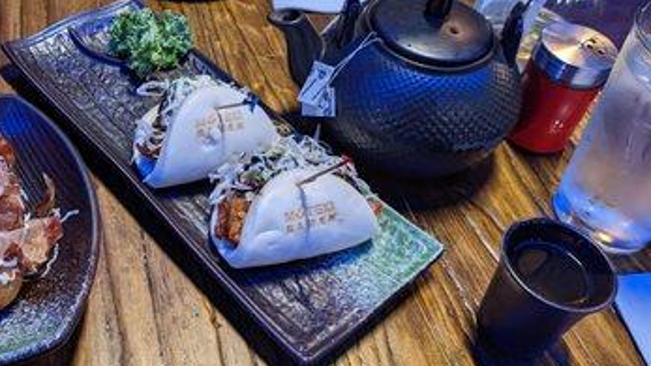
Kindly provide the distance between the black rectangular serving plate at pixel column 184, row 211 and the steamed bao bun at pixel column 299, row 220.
7 centimeters
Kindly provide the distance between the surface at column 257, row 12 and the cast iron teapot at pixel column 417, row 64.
21 centimeters
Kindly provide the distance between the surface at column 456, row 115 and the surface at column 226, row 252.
15 centimeters
